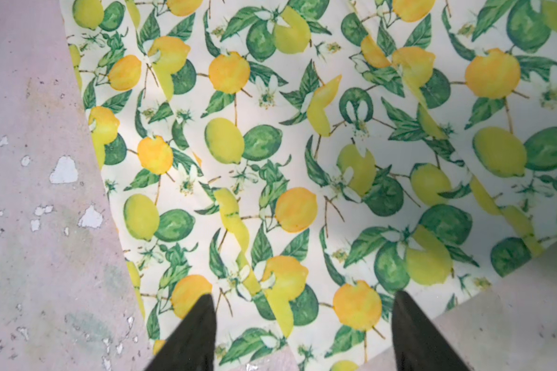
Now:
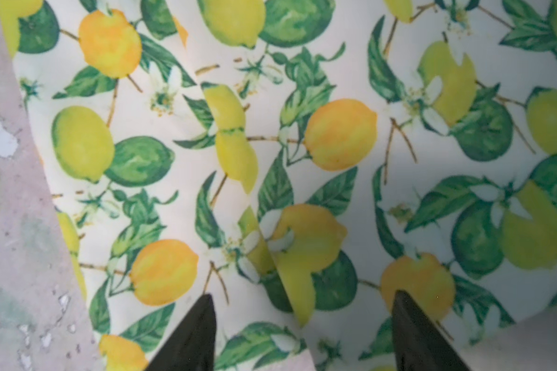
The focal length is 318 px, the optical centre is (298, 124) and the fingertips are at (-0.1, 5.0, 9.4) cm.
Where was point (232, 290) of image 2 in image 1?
[234, 307]
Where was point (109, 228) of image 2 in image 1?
[157, 269]
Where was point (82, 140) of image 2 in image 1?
[141, 215]
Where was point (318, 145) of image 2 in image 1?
[284, 217]
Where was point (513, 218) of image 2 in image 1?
[411, 251]
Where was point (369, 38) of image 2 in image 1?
[305, 149]
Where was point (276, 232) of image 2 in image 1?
[264, 276]
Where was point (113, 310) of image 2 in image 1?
[161, 323]
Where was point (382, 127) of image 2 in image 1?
[320, 202]
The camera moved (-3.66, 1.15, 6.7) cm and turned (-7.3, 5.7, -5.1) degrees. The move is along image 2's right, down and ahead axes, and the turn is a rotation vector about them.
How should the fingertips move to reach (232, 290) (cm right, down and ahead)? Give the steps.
Match in image 1: (234, 307)
Lens distortion: small
Without the rotation = (234, 307) rotated by (7.3, -5.7, 5.1) degrees = (191, 253)
Shift in x = 191 - 232 = -41 px
Pixels from centre = 191 - 298 = -107 px
Depth = (focal length * move right - pixels from centre * move ahead) / shift = (318 * (-3.66) - (-107) * 6.7) / (-41) = (-1163.88 - (-716.9)) / (-41) = -446.98 / (-41) = 10.9 cm
Right of the camera: about -2.2 cm
Down from the camera: about 5.3 cm
From the fingertips = (right, down, depth) - fingertips = (-2.2, 5.3, 10.9) - (-0.1, 5.0, 9.4) = (-2.1, 0.3, 1.5) cm
Between the fingers? maybe
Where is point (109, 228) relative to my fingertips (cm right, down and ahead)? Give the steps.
Match in image 1: (157, 269)
Lens distortion: small, but non-square pixels can throw off triangulation
Depth: about 11.9 cm
Right of the camera: about -7.1 cm
Down from the camera: about 3.6 cm
From the fingertips = (right, down, depth) - fingertips = (-7.1, 3.6, 11.9) - (-0.1, 5.0, 9.4) = (-7.0, -1.4, 2.5) cm
Between the fingers? no
